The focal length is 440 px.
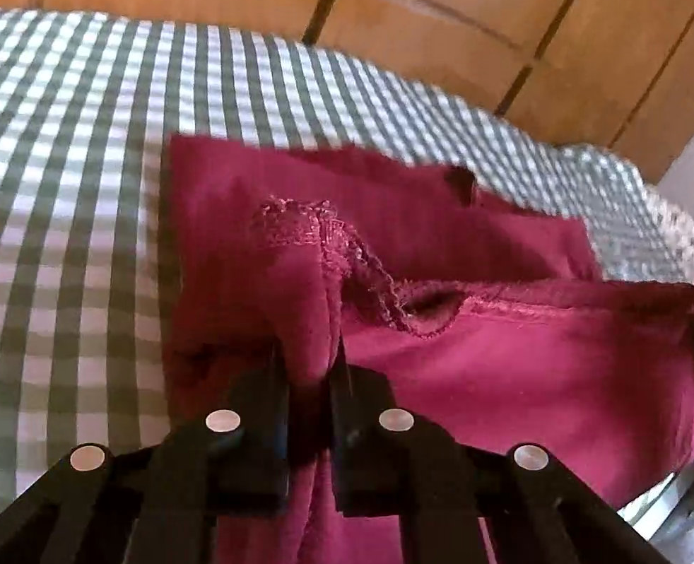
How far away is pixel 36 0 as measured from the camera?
360 millimetres

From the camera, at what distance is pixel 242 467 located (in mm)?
72

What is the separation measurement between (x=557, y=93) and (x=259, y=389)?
87.1 cm

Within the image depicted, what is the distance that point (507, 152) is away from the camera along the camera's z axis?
595 mm

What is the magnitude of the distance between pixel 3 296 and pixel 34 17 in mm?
372

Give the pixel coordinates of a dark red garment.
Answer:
(485, 345)

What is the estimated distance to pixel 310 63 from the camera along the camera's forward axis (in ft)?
1.610

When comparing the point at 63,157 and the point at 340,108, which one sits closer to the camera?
the point at 63,157

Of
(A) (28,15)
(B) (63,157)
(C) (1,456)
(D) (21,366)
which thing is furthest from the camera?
(A) (28,15)

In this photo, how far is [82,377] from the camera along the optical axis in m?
0.174

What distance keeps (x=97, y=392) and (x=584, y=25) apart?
2.888 feet

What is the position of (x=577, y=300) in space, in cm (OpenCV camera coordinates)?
(16.5, 1.7, 28.1)

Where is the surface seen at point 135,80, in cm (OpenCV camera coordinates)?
(-20.0, -18.9, 34.5)

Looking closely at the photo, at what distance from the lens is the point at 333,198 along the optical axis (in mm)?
304

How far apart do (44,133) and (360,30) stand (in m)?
0.462

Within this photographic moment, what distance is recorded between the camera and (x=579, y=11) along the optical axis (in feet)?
1.927

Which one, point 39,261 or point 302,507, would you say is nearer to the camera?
point 302,507

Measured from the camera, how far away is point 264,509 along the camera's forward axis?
6.8 centimetres
